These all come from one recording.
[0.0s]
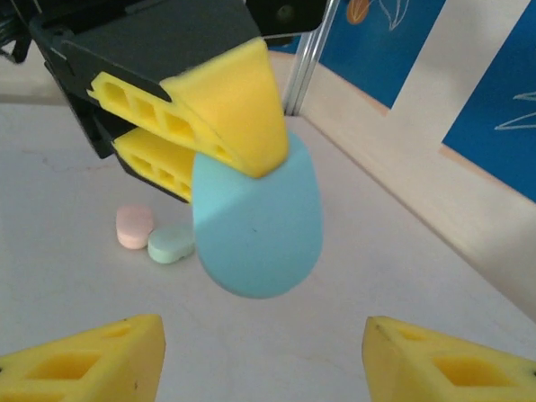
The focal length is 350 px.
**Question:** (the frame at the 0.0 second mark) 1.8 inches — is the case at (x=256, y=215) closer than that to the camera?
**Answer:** nope

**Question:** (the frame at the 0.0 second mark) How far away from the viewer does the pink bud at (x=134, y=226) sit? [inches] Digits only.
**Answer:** 15.4

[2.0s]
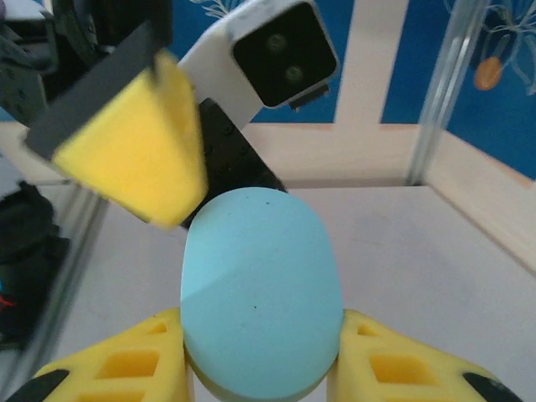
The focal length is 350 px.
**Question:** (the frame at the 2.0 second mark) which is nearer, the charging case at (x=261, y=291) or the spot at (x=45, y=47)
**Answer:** charging case at (x=261, y=291)

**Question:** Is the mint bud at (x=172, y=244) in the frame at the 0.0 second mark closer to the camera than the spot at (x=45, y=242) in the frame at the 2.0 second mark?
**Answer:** yep

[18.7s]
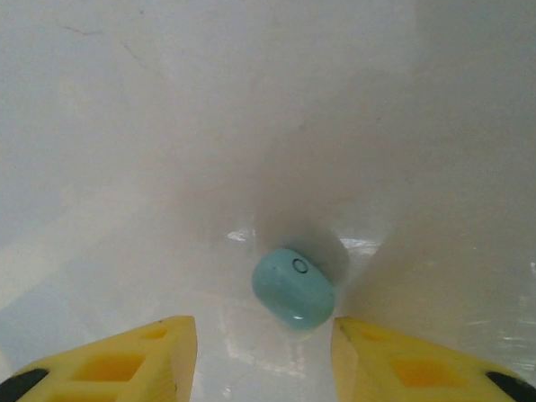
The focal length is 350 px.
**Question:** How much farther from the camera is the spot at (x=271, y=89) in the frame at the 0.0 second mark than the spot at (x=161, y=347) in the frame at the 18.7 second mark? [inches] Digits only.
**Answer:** 1.2

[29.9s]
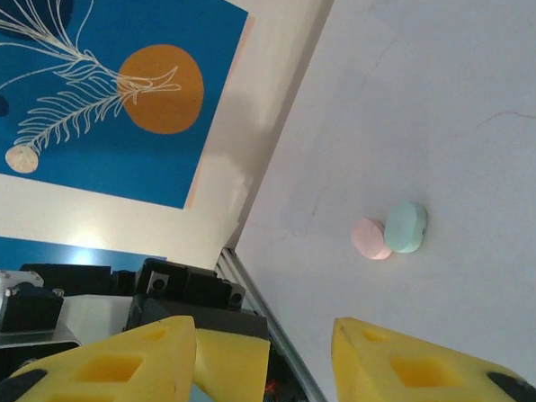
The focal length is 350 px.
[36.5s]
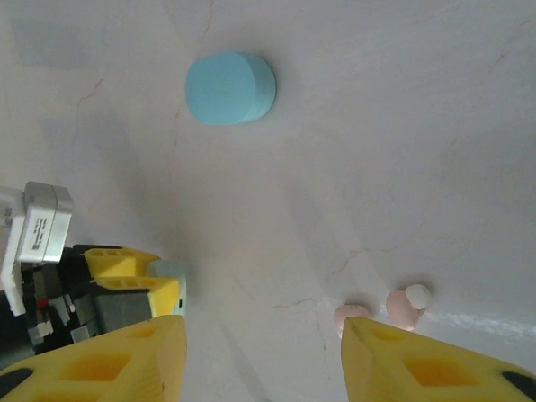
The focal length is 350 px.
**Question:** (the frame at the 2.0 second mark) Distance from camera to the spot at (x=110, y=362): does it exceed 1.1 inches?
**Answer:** yep

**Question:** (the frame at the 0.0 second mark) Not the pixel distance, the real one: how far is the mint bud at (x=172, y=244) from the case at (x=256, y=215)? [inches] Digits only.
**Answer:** 12.0

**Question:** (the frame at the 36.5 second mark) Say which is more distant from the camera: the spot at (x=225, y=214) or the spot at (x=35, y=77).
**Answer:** spot at (x=35, y=77)

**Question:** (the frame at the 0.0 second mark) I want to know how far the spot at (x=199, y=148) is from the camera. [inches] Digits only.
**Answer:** 4.2

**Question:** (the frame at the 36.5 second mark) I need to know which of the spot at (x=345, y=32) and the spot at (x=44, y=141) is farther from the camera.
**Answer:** spot at (x=44, y=141)

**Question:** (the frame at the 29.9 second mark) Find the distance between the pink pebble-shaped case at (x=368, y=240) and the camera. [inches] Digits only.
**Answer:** 17.4

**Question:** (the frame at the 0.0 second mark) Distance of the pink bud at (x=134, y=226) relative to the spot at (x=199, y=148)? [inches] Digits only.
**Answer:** 12.4

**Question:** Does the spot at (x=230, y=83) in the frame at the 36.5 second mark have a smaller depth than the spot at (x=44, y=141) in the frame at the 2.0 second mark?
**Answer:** nope

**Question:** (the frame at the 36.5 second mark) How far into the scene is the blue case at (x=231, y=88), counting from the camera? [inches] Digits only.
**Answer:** 7.8

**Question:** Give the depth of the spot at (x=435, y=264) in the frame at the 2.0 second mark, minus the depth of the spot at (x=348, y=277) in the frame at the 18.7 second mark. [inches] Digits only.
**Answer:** 19.7

